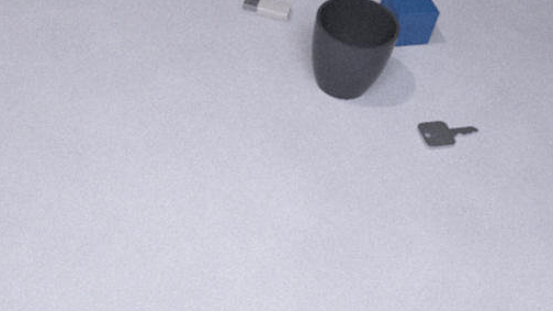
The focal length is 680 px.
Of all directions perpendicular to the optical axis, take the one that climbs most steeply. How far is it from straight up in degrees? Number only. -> 50
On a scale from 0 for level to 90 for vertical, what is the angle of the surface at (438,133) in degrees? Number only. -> 0
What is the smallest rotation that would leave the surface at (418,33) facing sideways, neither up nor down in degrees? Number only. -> 0
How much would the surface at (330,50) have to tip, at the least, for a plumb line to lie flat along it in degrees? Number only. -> 1
